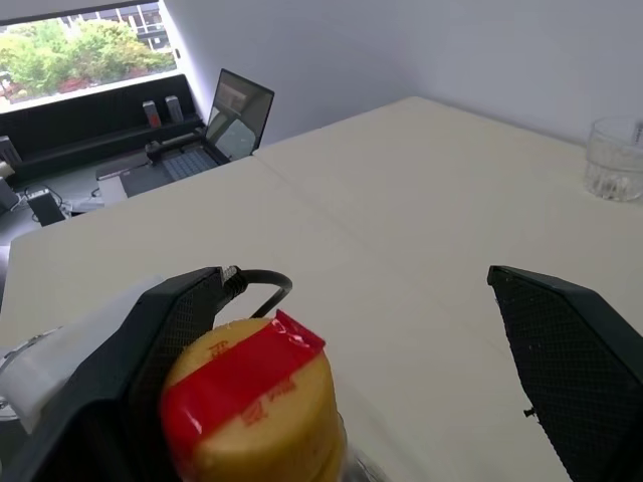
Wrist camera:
[request] Can you tell how far point column 626, row 359 is from the camera?
A: 40 millimeters
B: 61 millimeters
[reply] B: 61 millimeters
[request] depth from camera for point column 317, row 210
A: 534 millimeters
B: 988 millimeters
[reply] A: 534 millimeters
[request] What's the distance to point column 223, row 328 from the camera position?
A: 76 millimeters
B: 34 millimeters
[reply] A: 76 millimeters
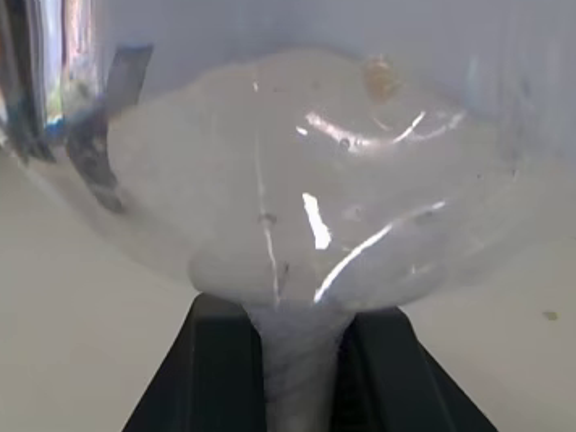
[request] Can you tell how far point column 411, row 400 is from the camera?
A: 269 millimeters
B: 108 millimeters
C: 170 millimeters
D: 68 millimeters
[reply] D: 68 millimeters
[request] depth from camera for point column 306, row 398
A: 79 millimeters
B: 135 millimeters
[reply] A: 79 millimeters
[request] What's the distance to point column 350, row 366 from the camera position?
A: 75 millimeters
B: 138 millimeters
[reply] A: 75 millimeters
